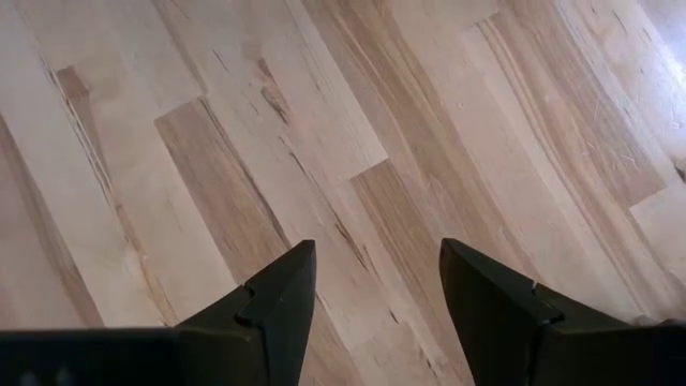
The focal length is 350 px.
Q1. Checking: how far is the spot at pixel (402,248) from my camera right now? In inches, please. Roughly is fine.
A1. 9 inches

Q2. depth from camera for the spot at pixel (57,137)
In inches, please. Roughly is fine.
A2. 9 inches

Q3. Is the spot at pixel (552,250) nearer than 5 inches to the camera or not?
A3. no

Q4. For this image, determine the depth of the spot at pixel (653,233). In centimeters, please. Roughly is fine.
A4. 24 centimeters

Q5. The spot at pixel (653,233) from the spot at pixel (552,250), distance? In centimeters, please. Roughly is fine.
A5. 7 centimeters

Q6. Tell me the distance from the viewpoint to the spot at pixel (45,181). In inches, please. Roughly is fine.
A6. 9 inches

